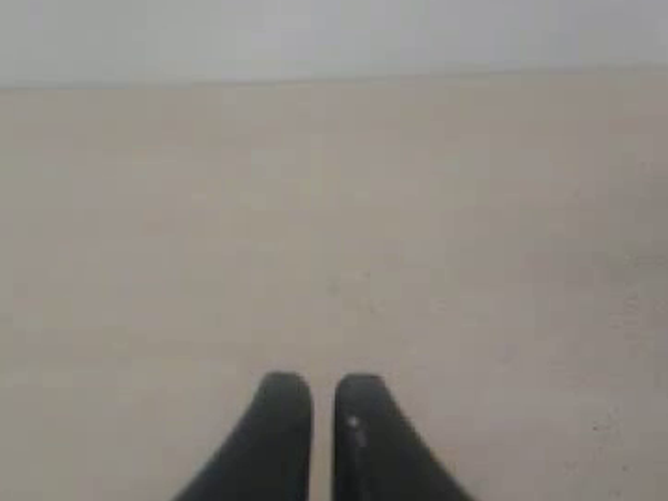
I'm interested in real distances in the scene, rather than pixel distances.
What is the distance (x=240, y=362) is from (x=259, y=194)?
0.496 ft

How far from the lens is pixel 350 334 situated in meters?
0.41

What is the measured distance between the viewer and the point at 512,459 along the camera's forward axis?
0.34m

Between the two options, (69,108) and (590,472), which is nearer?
(590,472)

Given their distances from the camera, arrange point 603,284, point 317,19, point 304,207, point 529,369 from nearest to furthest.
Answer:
point 529,369 < point 603,284 < point 304,207 < point 317,19

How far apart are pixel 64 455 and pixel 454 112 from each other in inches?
14.30

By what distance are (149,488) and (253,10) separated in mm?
397

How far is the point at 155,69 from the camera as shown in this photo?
2.176 ft

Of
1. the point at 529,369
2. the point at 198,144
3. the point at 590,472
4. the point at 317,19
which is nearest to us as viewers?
the point at 590,472

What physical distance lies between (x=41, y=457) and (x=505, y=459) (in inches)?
6.89

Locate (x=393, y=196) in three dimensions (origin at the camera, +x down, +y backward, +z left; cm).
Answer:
(-3.1, -51.7, -3.4)

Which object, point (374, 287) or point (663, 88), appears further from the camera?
point (663, 88)

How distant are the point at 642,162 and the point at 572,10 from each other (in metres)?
0.16

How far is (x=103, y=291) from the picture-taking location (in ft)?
1.46

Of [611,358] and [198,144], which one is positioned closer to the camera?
[611,358]

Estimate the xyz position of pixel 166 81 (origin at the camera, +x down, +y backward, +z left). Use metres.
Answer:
(-0.124, -0.669, 0.123)

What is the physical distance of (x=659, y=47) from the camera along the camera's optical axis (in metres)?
0.68

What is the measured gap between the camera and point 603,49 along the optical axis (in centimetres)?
67.6

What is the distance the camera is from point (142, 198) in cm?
52.2

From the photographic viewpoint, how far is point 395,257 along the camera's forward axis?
1.516 ft

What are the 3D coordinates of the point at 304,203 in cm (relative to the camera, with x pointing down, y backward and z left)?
(-2.6, -51.2, 1.7)

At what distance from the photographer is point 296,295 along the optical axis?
0.44m

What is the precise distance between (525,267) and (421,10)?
270 mm
